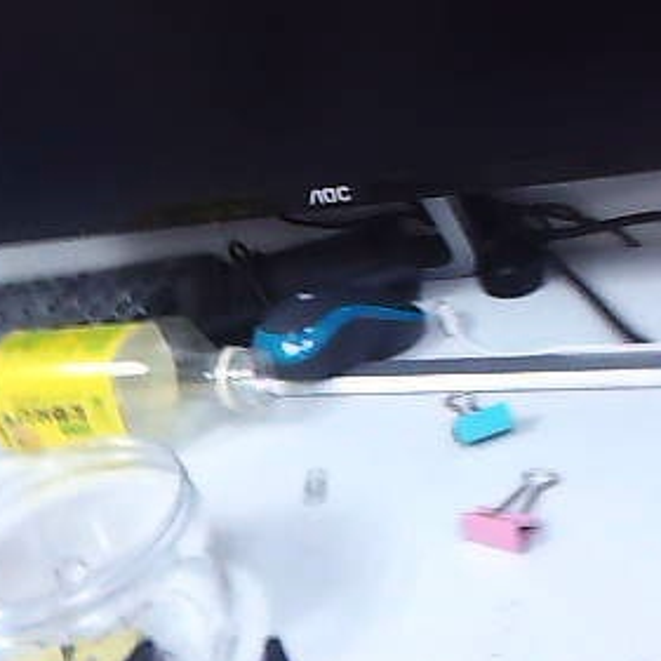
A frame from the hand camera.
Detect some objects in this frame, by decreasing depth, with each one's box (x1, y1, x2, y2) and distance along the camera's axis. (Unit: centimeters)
black computer mouse: [252, 287, 426, 381], 54.7 cm
blue binder clip: [445, 393, 515, 447], 47.6 cm
pink binder clip: [461, 468, 560, 553], 40.7 cm

